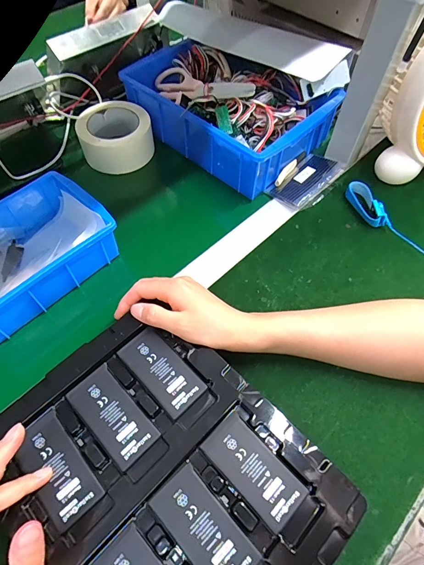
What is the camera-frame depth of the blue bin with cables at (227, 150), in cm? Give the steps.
Edge pixels: (119, 73), (325, 139)
True size parallel to the image plane ≈ 34.0 cm
Size in the image = √((325 − 119)² + (139 − 73)²) = 216 px
Focal length ≈ 350 px
Depth = focal length × true size ÷ size in the image = 350 × 34.0 ÷ 216 = 55.1 cm
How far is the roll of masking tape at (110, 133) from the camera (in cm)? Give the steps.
Edge pixels: (77, 137), (153, 137)
True size parallel to the image plane ≈ 11.8 cm
Size in the image = 153 − 77 = 76 px
Depth = focal length × true size ÷ size in the image = 350 × 11.8 ÷ 76 = 54.3 cm
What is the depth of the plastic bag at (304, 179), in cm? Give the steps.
Edge pixels: (281, 203), (333, 161)
True size parallel to the image plane ≈ 10.0 cm
Size in the image = √((333 − 281)² + (203 − 161)²) = 67 px
Depth = focal length × true size ÷ size in the image = 350 × 10.0 ÷ 67 = 52.2 cm
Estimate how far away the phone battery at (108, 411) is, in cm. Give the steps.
Edge pixels: (82, 381), (141, 456)
True size parallel to the image plane ≈ 8.6 cm
Size in the image = √((141 − 82)² + (456 − 381)²) = 95 px
Depth = focal length × true size ÷ size in the image = 350 × 8.6 ÷ 95 = 31.7 cm
